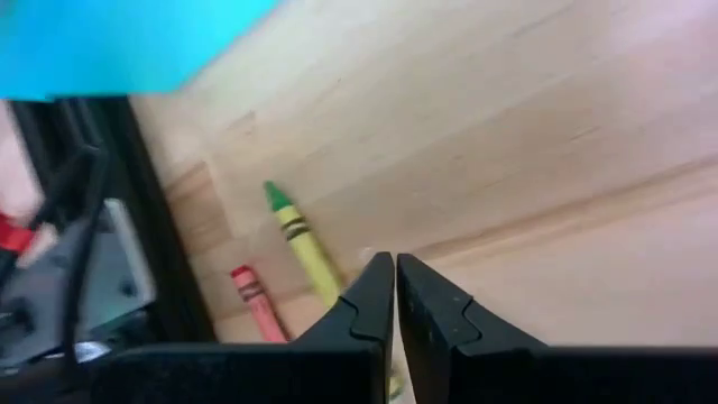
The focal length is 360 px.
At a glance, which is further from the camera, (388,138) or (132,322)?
(132,322)

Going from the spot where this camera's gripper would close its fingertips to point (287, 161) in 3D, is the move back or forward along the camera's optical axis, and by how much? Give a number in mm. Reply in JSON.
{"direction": "forward", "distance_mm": 32}

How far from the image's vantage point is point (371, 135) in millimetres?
124

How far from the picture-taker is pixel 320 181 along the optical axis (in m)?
0.136

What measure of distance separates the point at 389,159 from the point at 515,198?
0.041 meters

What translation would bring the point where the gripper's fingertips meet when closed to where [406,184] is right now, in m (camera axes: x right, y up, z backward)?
(0.005, 0.026, -0.011)

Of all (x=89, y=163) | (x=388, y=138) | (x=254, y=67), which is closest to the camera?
(x=388, y=138)

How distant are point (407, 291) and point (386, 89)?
67 millimetres

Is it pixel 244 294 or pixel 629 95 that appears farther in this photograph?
pixel 244 294

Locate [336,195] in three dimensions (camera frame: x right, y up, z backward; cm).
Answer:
(-1.0, 0.3, -13.4)

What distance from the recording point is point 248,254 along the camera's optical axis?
0.159m

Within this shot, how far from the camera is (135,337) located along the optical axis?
0.159 m

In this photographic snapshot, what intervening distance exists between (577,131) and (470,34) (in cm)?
4.1

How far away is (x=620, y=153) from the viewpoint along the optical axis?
93 mm

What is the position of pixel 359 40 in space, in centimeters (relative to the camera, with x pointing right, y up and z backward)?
(-0.1, 5.5, -12.1)

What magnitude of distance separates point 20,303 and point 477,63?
0.908ft

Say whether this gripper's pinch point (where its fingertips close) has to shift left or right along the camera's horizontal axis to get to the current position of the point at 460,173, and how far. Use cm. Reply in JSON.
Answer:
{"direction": "right", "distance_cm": 2.0}

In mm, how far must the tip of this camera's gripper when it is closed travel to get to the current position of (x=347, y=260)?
30

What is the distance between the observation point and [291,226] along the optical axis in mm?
143

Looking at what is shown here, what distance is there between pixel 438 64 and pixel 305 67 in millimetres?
49

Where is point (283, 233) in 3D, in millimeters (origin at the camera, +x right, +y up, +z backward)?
(-32, -12, -147)

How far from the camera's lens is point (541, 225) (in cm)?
10.4

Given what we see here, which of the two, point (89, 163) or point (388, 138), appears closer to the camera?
point (388, 138)

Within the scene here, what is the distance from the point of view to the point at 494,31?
10.2cm

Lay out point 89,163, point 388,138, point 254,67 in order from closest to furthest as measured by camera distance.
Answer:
point 388,138 → point 254,67 → point 89,163

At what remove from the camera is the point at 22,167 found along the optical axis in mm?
251
